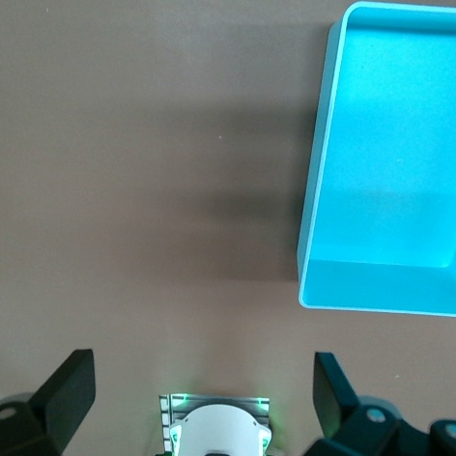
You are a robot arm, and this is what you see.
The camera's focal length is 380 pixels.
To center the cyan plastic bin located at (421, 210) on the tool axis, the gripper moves 26.7 centimeters to the right and 4.1 centimeters up.
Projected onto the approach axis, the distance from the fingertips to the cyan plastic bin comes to 33.7 centimeters.
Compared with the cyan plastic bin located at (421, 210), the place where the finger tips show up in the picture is lower.
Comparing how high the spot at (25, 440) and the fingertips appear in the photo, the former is lower.
